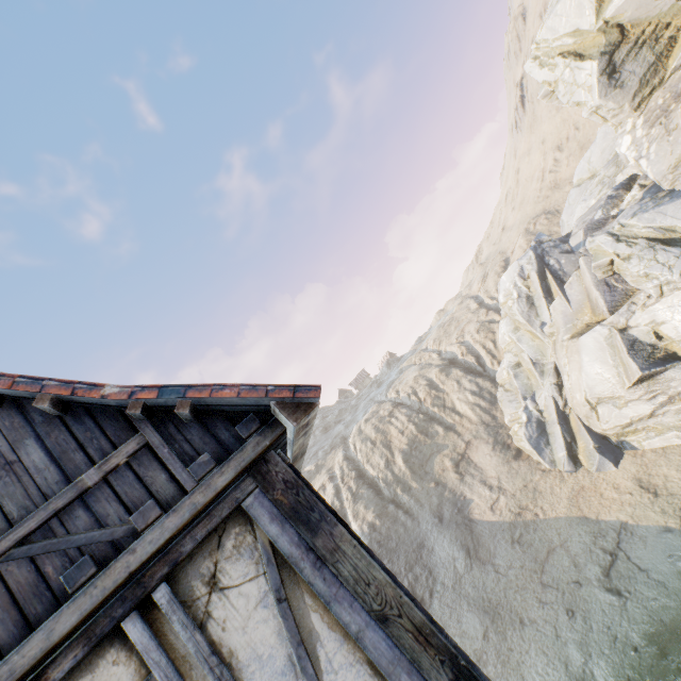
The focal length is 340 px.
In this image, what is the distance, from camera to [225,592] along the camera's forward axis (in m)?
2.22

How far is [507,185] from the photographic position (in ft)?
220

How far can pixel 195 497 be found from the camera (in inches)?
89.1

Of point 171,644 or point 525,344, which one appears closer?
point 171,644

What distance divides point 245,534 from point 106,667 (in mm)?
968

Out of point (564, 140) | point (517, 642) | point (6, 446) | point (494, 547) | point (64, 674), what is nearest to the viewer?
point (64, 674)

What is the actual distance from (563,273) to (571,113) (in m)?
36.0

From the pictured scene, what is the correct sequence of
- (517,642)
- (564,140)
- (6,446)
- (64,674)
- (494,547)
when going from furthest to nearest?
(564,140)
(494,547)
(517,642)
(6,446)
(64,674)

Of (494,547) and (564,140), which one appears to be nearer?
(494,547)

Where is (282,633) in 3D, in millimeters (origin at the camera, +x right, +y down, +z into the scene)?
(-368, 1861, 2162)

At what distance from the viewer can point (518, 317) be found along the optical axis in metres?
27.6

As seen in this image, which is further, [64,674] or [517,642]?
[517,642]

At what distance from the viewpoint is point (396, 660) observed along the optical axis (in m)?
2.15

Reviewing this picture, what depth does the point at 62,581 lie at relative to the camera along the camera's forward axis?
2.01m

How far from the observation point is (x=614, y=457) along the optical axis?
728 inches

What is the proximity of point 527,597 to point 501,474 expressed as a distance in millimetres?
8378

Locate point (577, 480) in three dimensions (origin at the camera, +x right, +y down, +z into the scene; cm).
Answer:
(1355, 801, 1948)

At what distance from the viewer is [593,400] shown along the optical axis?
20.3m

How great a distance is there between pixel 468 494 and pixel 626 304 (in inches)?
637

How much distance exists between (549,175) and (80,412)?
57.4 metres

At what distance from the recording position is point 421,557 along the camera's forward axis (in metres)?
23.7

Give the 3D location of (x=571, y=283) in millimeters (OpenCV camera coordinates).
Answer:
(15803, -3887, 23250)

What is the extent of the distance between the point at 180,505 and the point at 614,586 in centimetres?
1970
